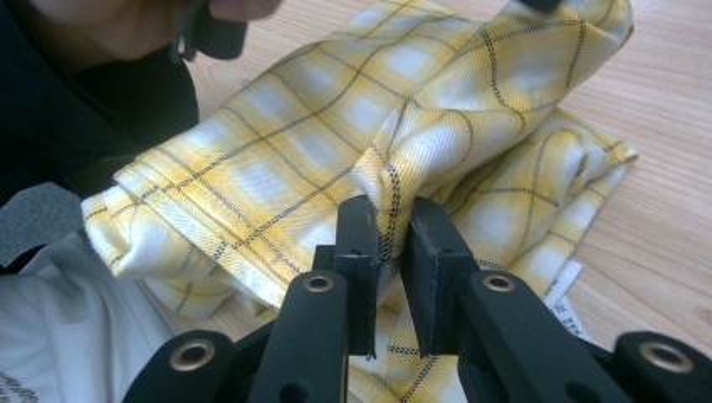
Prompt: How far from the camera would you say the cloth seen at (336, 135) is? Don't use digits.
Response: Five inches.

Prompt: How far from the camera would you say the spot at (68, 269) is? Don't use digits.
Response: Ten inches.

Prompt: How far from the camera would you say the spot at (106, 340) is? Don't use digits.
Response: Eight inches.

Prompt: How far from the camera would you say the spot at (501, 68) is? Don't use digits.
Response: Four inches.

